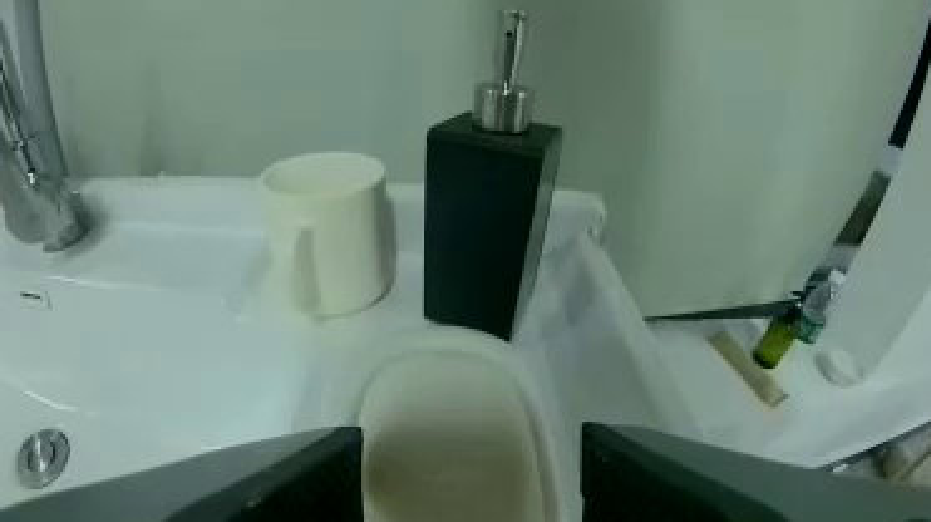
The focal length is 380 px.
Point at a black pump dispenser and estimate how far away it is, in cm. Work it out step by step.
Location: (490, 227)
Edge pixels: (463, 325), (515, 11)
Span in the image = sqrt((515 - 463)^2 + (325 - 11)^2) = 318 px
Actual span: about 19.0 cm
Depth = focal length * actual span / span in the image = 380 * 19.0 / 318 = 22.7 cm
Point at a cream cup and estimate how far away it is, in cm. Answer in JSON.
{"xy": [329, 232], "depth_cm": 23.0}
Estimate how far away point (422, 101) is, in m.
0.486
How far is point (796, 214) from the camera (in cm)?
64.9
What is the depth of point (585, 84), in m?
0.493
